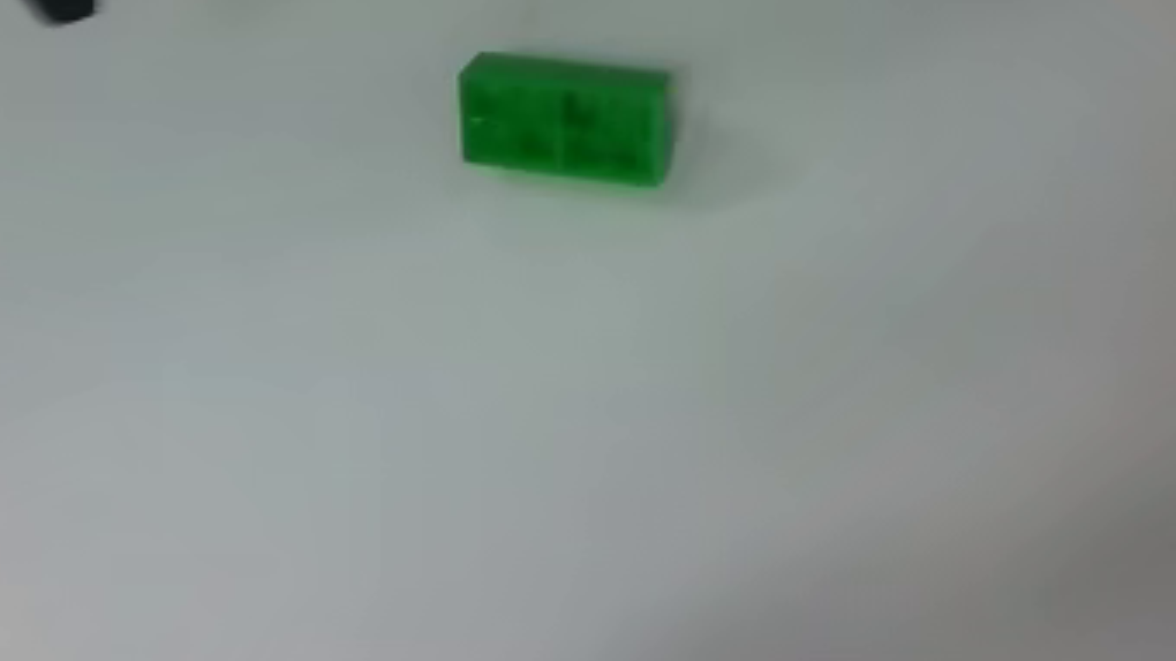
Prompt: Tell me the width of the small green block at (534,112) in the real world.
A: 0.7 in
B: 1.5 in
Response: A

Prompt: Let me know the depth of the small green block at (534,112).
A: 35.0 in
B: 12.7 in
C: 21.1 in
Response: B

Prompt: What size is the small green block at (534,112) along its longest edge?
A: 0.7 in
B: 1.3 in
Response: B

